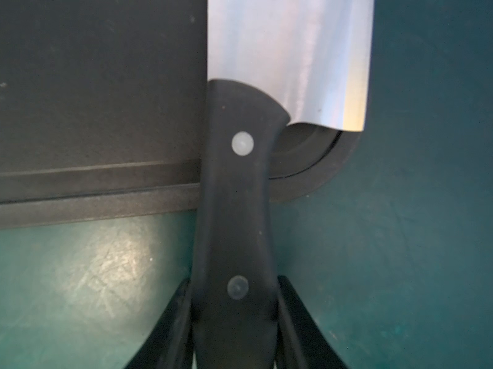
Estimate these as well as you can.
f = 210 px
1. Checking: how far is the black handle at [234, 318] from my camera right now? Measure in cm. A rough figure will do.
8
